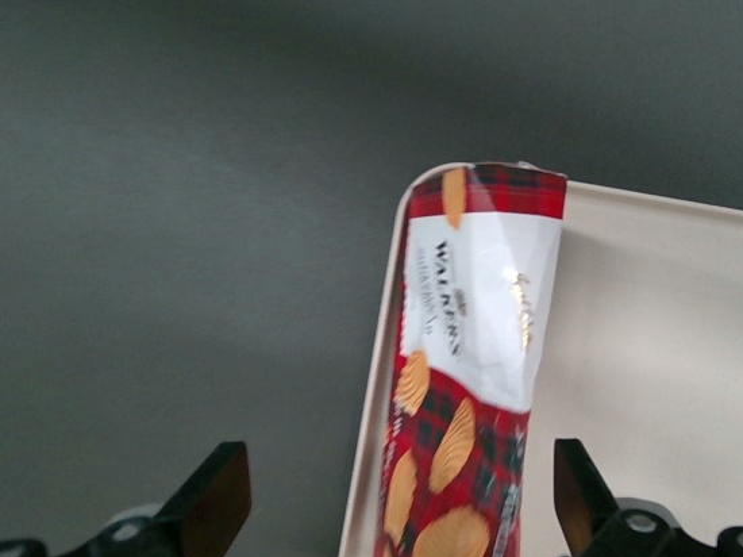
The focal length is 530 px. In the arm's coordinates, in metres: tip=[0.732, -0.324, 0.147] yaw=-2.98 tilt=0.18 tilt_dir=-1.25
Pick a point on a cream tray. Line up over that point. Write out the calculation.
Cream tray: at (701, 352)
Where the gripper would land: (416, 385)
Error right in the picture ≈ 0.160 m
Error up in the picture ≈ 0.010 m
Picture right, in the arm's axes = (cos(yaw), sin(yaw)) = (cos(-2.98), sin(-2.98)) = (-0.987, -0.161)
Picture up, in the arm's axes = (-sin(yaw), cos(yaw)) = (0.161, -0.987)
Move = error right × picture right + error up × picture up = 0.160 × (-0.987, -0.161) + 0.010 × (0.161, -0.987) = (-0.156, -0.036) m
Target = tip + move = (0.732, -0.324) + (-0.156, -0.036) = (0.576, -0.360) m
Length of the move = √((-0.156)² + (-0.036)²) = 0.160 m
Already lined up (within 0.02 m)? 0.160 ≥ 0.02, so no
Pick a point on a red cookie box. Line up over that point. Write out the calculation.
Red cookie box: at (466, 394)
Where the gripper would land: (416, 385)
Error right in the picture ≈ 0.023 m
Error up in the picture ≈ 0.005 m
Picture right, in the arm's axes = (cos(yaw), sin(yaw)) = (cos(-2.98), sin(-2.98)) = (-0.987, -0.161)
Picture up, in the arm's axes = (-sin(yaw), cos(yaw)) = (0.161, -0.987)
Move = error right × picture right + error up × picture up = 0.023 × (-0.987, -0.161) + 0.005 × (0.161, -0.987) = (-0.022, -0.009) m
Target = tip + move = (0.732, -0.324) + (-0.022, -0.009) = (0.710, -0.333) m
Length of the move = √((-0.022)² + (-0.009)²) = 0.024 m
Already lined up (within 0.02 m)? 0.024 ≥ 0.02, so no
